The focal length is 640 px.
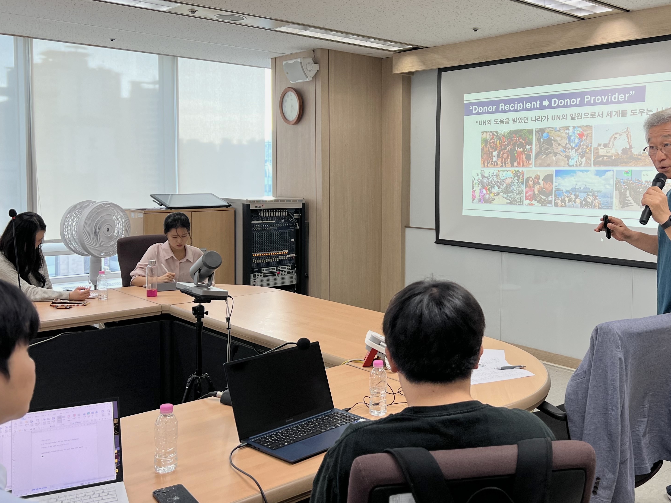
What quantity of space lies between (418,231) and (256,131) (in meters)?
2.34

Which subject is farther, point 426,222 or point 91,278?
point 426,222

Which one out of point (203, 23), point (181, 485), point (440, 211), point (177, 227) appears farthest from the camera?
point (440, 211)

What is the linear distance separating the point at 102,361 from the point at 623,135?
12.7ft

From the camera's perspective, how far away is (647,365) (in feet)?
6.94

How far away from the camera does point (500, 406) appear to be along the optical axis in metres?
1.95

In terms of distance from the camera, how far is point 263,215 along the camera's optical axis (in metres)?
6.17

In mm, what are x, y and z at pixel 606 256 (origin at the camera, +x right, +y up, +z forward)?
(2067, -36, 4801)

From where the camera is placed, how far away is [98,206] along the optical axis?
15.3 feet

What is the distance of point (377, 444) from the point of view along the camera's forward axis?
1.12 meters

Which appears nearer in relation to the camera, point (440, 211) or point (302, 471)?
point (302, 471)

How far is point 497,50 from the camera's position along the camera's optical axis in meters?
5.32

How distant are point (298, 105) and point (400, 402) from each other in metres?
4.63

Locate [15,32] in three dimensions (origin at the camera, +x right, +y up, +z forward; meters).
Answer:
(-2.73, 1.87, 5.60)

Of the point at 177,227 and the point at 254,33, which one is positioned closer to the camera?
the point at 177,227

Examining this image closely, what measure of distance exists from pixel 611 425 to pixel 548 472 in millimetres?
1138

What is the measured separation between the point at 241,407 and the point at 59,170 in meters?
5.13

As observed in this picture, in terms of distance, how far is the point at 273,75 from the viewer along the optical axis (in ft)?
21.8

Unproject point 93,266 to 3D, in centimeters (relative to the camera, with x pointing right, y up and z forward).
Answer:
(-186, -12, 505)

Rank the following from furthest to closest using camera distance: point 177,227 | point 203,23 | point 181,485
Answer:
1. point 203,23
2. point 177,227
3. point 181,485

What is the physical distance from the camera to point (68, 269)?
6539 mm

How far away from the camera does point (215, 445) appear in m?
1.83

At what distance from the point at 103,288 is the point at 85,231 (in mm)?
510
